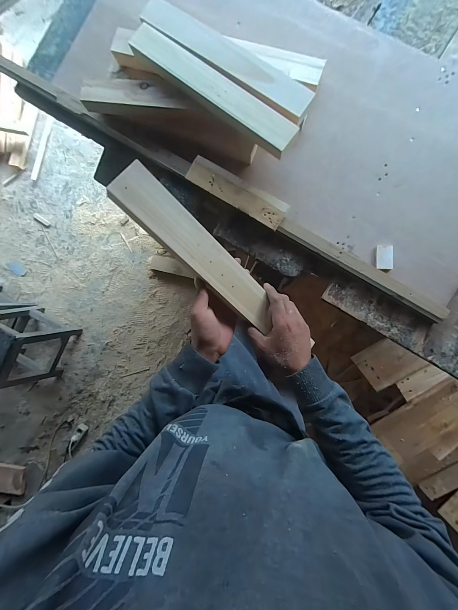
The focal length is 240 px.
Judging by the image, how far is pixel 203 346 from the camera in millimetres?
379

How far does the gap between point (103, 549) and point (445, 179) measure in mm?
849

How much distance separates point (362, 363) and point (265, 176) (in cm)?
75.3

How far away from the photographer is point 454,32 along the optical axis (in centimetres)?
60.3

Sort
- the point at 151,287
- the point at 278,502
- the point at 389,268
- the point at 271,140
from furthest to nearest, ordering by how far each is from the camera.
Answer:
the point at 151,287, the point at 389,268, the point at 271,140, the point at 278,502

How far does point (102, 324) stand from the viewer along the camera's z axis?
155.8 centimetres

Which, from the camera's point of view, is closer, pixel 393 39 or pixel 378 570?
pixel 378 570

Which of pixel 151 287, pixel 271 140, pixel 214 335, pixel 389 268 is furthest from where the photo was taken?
pixel 151 287

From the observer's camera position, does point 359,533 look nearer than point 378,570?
No

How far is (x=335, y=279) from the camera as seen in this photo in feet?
1.952

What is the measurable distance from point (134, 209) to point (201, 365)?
0.800 feet

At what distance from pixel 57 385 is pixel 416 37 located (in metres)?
2.227

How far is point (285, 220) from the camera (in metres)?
0.590

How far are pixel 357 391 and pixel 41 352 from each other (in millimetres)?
1908

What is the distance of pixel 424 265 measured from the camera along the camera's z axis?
562 mm

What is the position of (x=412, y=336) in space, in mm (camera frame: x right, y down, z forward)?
(428, 73, 566)

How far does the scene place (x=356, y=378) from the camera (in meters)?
1.262

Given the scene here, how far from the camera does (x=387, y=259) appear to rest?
0.570 metres

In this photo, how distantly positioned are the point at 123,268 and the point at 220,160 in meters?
1.164

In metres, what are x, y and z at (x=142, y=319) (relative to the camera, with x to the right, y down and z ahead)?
(-0.543, 0.089, 1.526)

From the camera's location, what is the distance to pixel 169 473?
22.5 cm

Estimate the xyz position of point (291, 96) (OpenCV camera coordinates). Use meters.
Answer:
(0.132, -0.437, 0.509)
